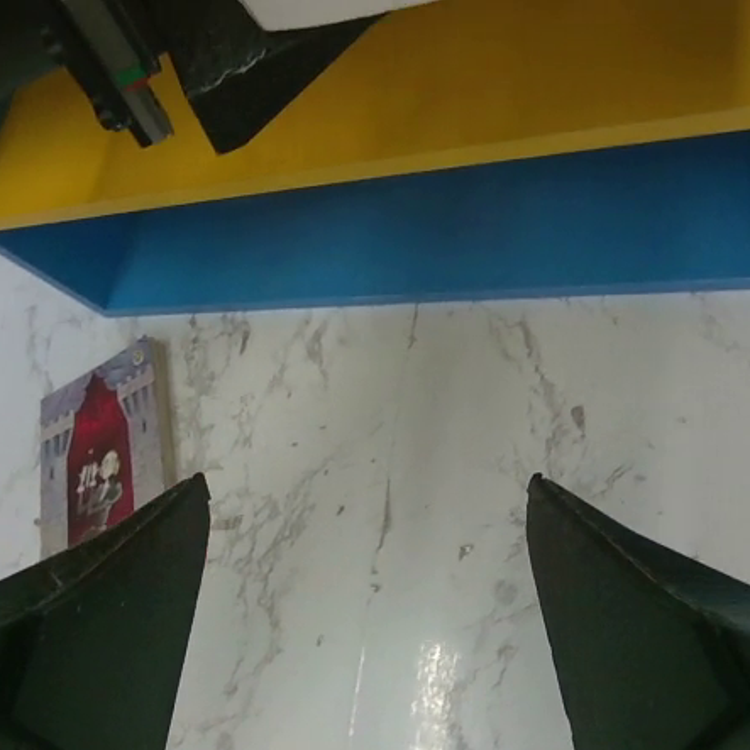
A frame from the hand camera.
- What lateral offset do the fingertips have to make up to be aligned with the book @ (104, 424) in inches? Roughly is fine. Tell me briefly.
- Just about 8 inches to the left.
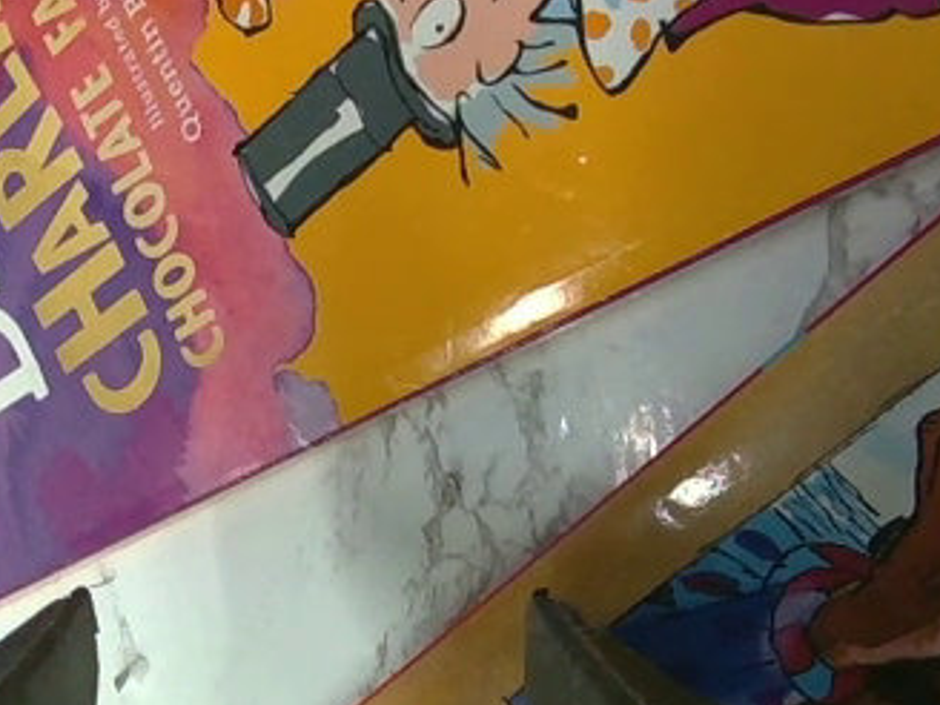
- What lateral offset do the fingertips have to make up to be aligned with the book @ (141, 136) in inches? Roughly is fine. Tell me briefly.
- Just about 1 inch to the left.
